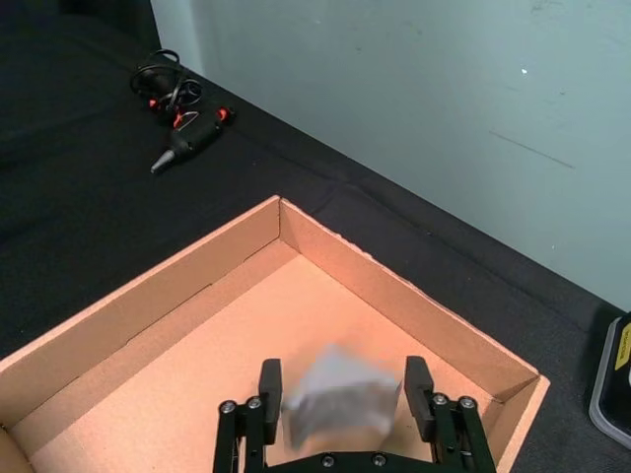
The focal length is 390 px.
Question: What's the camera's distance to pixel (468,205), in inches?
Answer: I'd estimate 25.5 in.

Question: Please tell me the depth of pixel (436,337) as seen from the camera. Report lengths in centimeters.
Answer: The camera is 24.0 cm from pixel (436,337).

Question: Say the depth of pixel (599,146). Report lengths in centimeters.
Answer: I'd estimate 47.2 cm.

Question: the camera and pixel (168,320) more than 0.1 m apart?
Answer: Yes.

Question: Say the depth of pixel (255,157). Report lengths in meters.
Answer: Pixel (255,157) sits about 0.380 m away.

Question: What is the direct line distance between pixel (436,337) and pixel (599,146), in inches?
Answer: It comes to 15.7 in.

